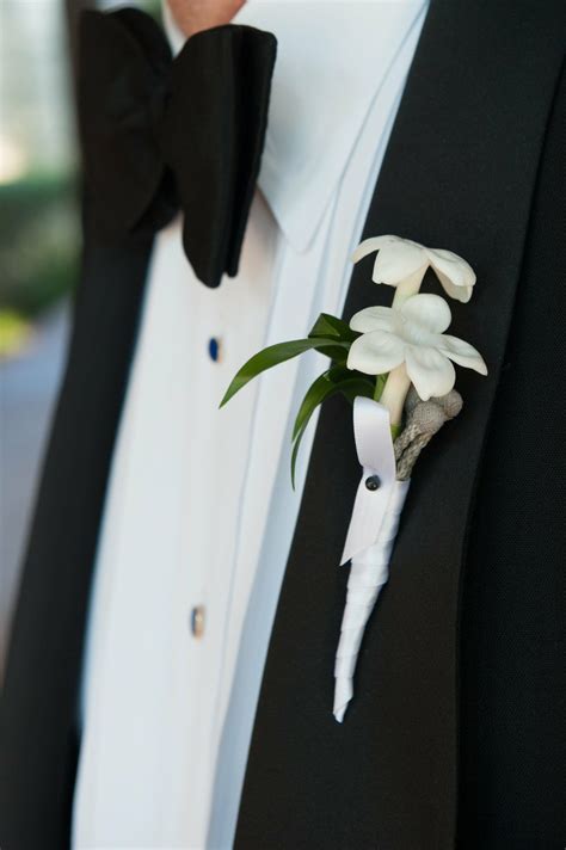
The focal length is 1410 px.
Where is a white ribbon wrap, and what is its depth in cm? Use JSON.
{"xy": [367, 537], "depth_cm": 30.8}
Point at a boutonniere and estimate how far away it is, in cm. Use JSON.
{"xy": [382, 408], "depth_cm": 30.1}
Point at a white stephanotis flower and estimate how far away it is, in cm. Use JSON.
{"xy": [412, 344], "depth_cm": 29.4}
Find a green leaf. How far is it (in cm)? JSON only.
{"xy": [278, 358], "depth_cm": 30.5}
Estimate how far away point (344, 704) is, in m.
0.319
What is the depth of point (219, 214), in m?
0.347
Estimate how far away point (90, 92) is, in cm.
42.5
